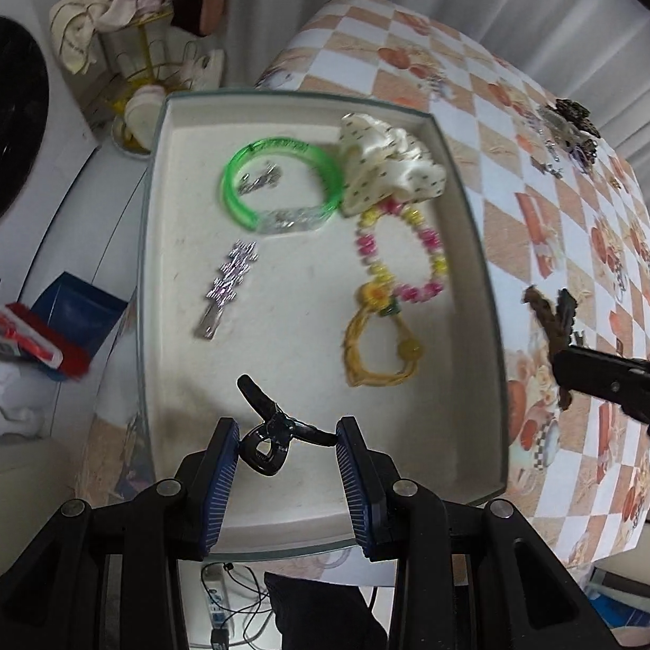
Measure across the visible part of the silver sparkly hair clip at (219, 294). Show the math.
Real span: about 6.6 cm
Edge pixels: (197, 336), (250, 241)
Span in pixels = sqrt((250 - 197)^2 + (336 - 241)^2) = 109 px
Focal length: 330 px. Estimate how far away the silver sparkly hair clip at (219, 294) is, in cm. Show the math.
Depth = focal length * real span / span in pixels = 330 * 6.6 / 109 = 20.0 cm
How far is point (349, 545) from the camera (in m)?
0.147
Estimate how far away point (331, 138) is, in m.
0.217
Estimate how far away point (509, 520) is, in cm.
5.8
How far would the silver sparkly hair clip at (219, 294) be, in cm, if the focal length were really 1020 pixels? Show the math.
Depth = focal length * real span / span in pixels = 1020 * 6.6 / 109 = 61.8 cm
